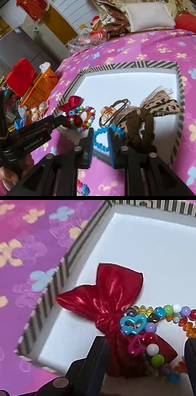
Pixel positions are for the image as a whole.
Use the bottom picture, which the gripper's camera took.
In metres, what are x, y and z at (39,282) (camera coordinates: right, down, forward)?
(-0.067, -0.017, 0.240)

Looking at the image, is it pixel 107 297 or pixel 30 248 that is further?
pixel 30 248

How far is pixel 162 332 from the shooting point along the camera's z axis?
0.183 m

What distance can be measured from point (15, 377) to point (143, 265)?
0.175 metres

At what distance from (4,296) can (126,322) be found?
0.495 feet

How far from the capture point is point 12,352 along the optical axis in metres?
0.198

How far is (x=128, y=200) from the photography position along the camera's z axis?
0.850 feet

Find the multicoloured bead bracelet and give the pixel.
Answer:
(169, 323)

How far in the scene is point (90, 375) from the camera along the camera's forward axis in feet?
0.289

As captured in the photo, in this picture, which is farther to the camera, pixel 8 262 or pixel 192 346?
pixel 8 262

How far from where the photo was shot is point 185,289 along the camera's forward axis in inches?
7.98

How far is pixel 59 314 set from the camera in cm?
20.8

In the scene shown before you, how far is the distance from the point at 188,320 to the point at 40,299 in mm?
132

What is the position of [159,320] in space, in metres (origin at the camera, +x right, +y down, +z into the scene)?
(0.055, 0.021, 0.188)

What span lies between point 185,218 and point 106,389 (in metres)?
0.220

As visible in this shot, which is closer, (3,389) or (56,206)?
(3,389)

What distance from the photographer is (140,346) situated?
16.1cm

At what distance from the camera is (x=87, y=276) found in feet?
0.752
